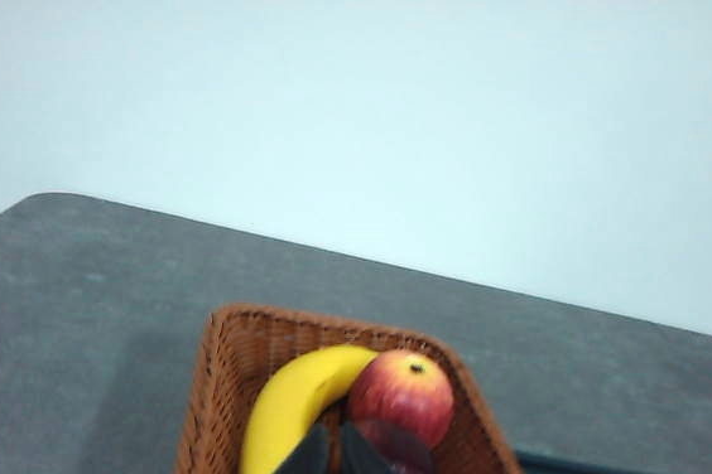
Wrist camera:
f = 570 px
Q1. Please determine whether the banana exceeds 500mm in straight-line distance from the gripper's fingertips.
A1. No.

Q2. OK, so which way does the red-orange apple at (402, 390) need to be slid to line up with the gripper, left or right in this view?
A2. Left.

